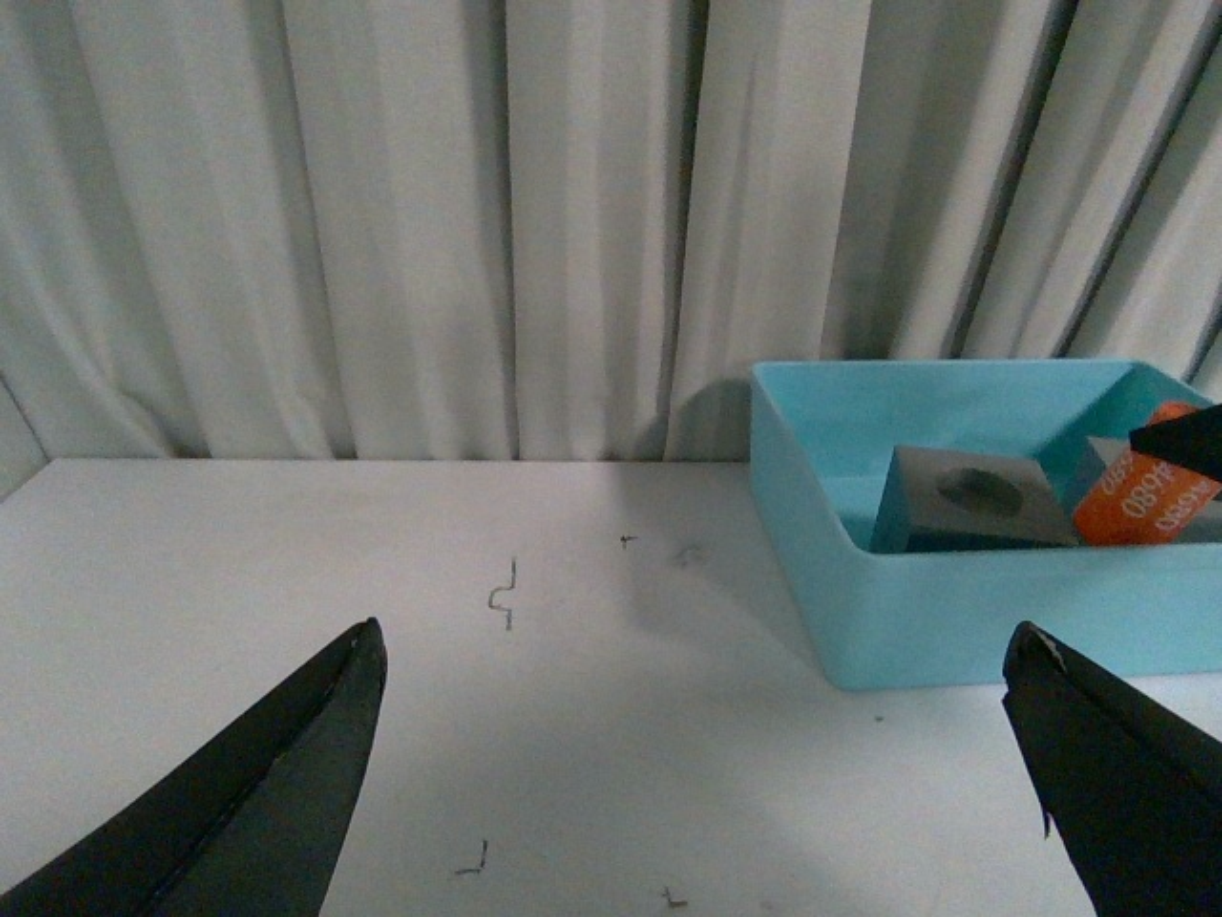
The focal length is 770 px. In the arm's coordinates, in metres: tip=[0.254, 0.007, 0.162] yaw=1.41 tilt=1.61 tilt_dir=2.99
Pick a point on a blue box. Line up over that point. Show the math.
Blue box: at (892, 619)
Going straight down, the gripper lands: below the image
Error right in the image ≈ 0.145 m
Error up in the image ≈ 0.235 m
Image right, in the arm's axes = (cos(yaw), sin(yaw)) = (cos(1.41), sin(1.41)) = (0.160, 0.987)
Image up, in the arm's axes = (-sin(yaw), cos(yaw)) = (-0.987, 0.160)
Move = error right * image right + error up * image up = 0.145 * (0.160, 0.987) + 0.235 * (-0.987, 0.160) = (-0.209, 0.181) m
Target = tip + move = (0.254, 0.007) + (-0.209, 0.181) = (0.045, 0.188) m
Length of the move = sqrt((-0.209)^2 + 0.181^2) = 0.276 m
Already lined up (within 0.02 m)? 0.276 >= 0.02, so no
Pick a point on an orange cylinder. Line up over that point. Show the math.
Orange cylinder: at (1142, 501)
Going straight down, the gripper lands: below the image
Error right in the image ≈ 0.277 m
Error up in the image ≈ 0.266 m
Image right, in the arm's axes = (cos(yaw), sin(yaw)) = (cos(1.41), sin(1.41)) = (0.160, 0.987)
Image up, in the arm's axes = (-sin(yaw), cos(yaw)) = (-0.987, 0.160)
Move = error right * image right + error up * image up = 0.277 * (0.160, 0.987) + 0.266 * (-0.987, 0.160) = (-0.218, 0.316) m
Target = tip + move = (0.254, 0.007) + (-0.218, 0.316) = (0.036, 0.323) m
Length of the move = sqrt((-0.218)^2 + 0.316^2) = 0.384 m
Already lined up (within 0.02 m)? 0.384 >= 0.02, so no
